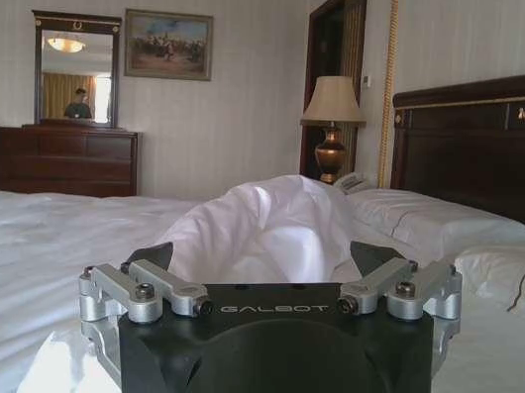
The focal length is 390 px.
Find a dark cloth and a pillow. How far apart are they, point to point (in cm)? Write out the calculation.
Dark cloth: pixel (77, 110), depth ≈ 350.5 cm
Pillow: pixel (441, 229), depth ≈ 127.8 cm
Gap across the image ≈ 224.0 cm
Depth gap = 350.5 − 127.8 = 222.7 cm
Distance = √(gap across the image² + depth gap²) = √(224.0² + 222.7²) = 315.9 cm
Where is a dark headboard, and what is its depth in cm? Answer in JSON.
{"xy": [475, 143], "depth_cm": 161.4}
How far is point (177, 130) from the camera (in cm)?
370.5
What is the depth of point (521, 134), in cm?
139.4
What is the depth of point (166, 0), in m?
3.585
